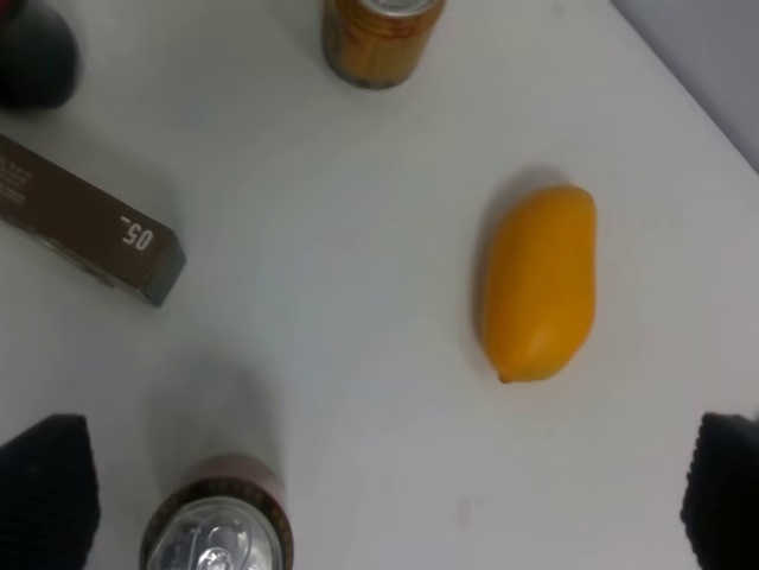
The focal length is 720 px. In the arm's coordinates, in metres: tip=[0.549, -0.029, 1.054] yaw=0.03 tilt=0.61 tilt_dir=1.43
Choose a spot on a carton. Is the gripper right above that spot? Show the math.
Carton: at (89, 227)
Going straight down, the gripper lands at: (304, 440)
Gap right in the image ~ -0.109 m
Gap up in the image ~ 0.102 m
Image right, in the arm's axes = (cos(yaw), sin(yaw)) = (cos(0.03), sin(0.03)) = (1.000, 0.030)
Image up, in the arm's axes = (-sin(yaw), cos(yaw)) = (-0.030, 1.000)
Move = gap right * image right + gap up * image up = -0.109 * (1.000, 0.030) + 0.102 * (-0.030, 1.000) = (-0.112, 0.099) m
Goal = tip + move = (0.549, -0.029) + (-0.112, 0.099) = (0.437, 0.070) m
Length of the move = sqrt((-0.112)**2 + 0.099**2) = 0.149 m
Lined up (within 0.02 m)? 0.149 >= 0.02, so no
